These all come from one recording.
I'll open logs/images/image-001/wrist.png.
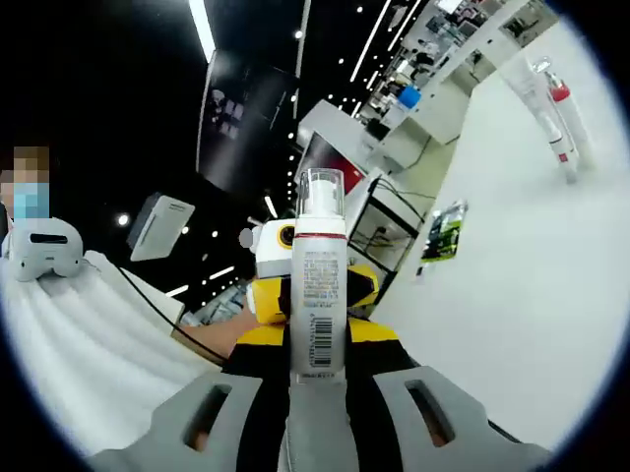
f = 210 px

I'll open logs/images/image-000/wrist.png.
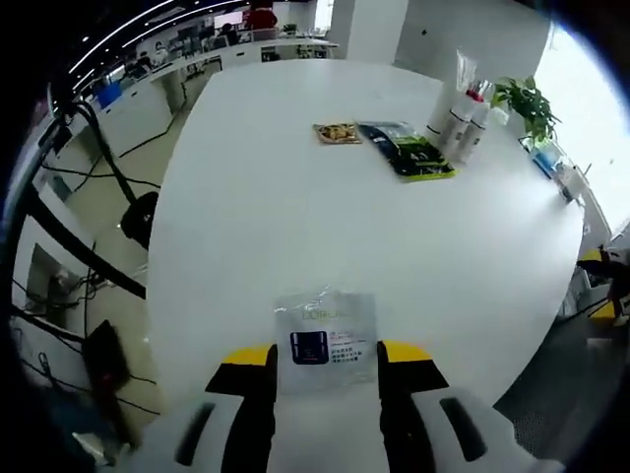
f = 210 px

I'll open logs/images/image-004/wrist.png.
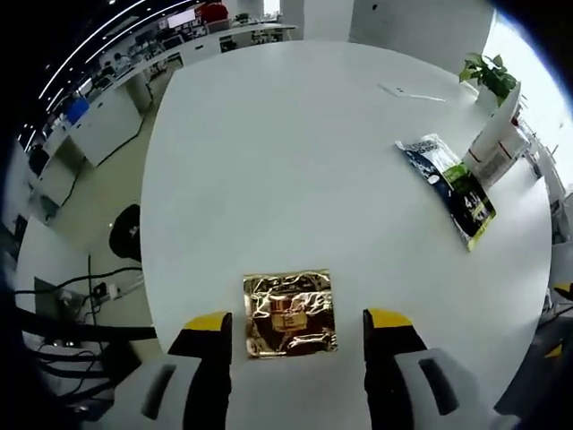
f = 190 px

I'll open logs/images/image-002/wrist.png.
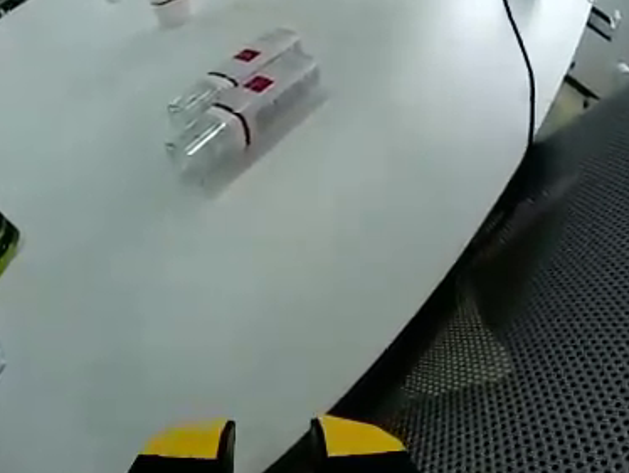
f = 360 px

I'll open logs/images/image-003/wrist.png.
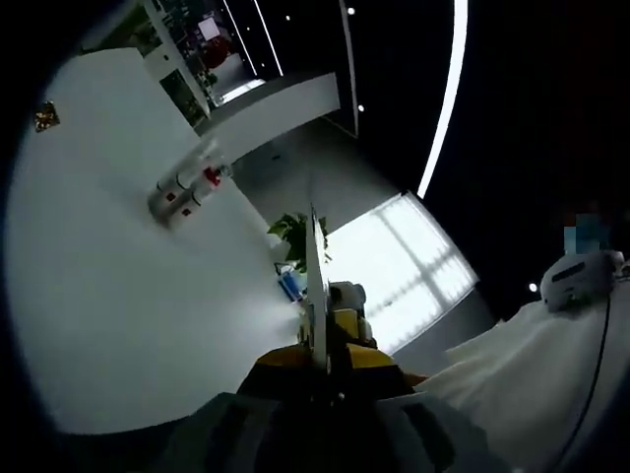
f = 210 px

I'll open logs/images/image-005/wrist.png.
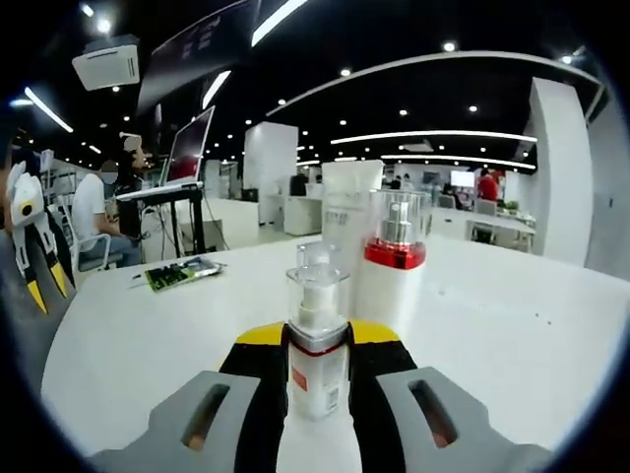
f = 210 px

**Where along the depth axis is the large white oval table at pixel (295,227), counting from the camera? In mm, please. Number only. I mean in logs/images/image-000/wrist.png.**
185

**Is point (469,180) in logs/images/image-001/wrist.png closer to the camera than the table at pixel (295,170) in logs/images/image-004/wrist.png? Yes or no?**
no

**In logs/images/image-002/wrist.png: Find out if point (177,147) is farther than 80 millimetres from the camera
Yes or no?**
yes

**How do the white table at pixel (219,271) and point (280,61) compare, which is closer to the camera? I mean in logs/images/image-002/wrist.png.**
white table at pixel (219,271)

